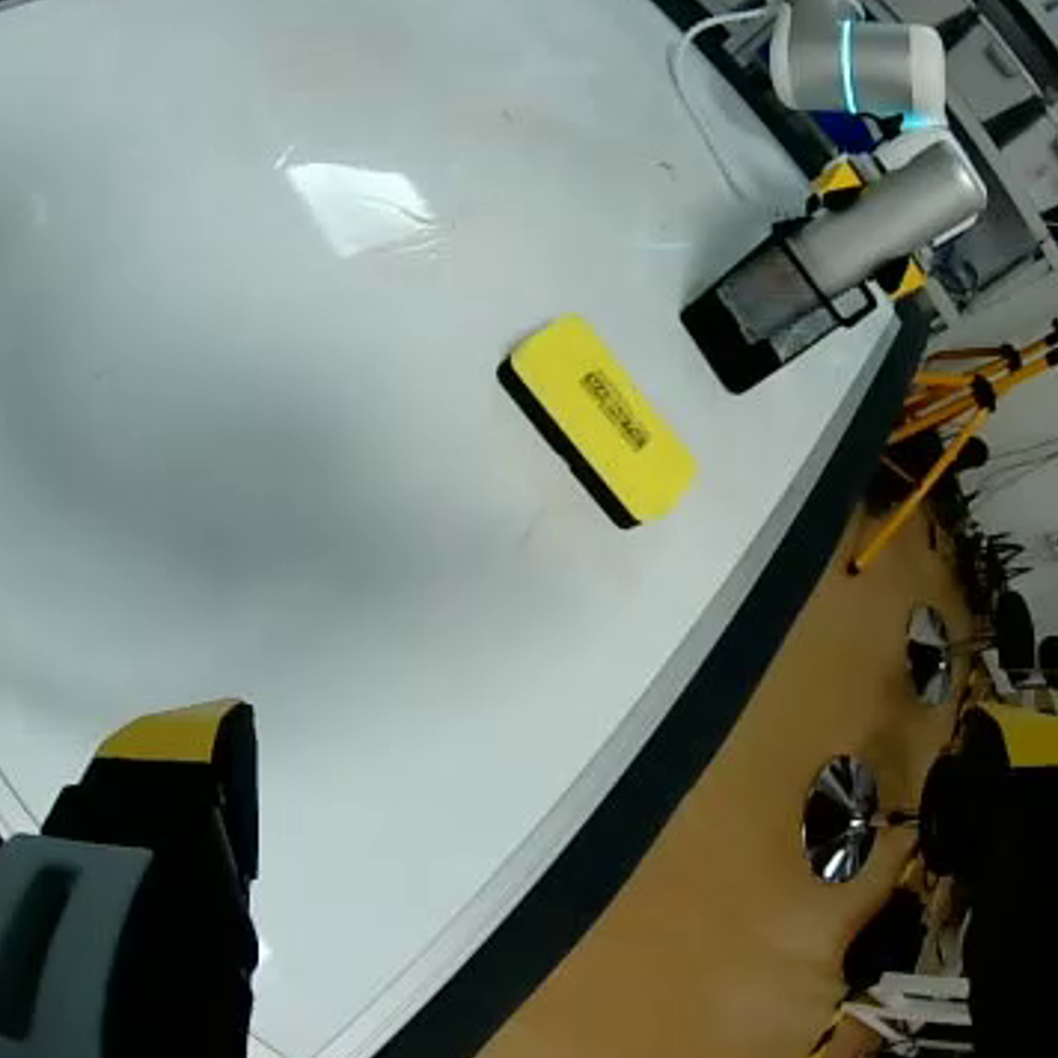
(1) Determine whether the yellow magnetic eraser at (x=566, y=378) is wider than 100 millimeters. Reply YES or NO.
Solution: NO.
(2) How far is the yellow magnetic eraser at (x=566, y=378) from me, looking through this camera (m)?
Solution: 0.309 meters.
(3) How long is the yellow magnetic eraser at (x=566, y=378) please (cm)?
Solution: 11.0 centimeters.
